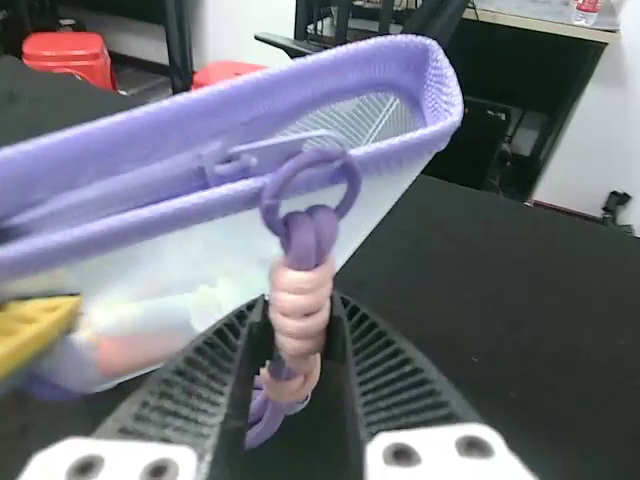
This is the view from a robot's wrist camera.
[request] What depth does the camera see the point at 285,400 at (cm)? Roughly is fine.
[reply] about 13 cm
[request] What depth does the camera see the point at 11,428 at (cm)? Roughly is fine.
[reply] about 21 cm
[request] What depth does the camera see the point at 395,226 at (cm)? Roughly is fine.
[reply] about 35 cm
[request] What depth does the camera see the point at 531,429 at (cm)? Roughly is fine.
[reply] about 24 cm
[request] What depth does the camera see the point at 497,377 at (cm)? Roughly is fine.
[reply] about 26 cm
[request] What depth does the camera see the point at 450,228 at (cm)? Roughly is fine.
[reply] about 36 cm
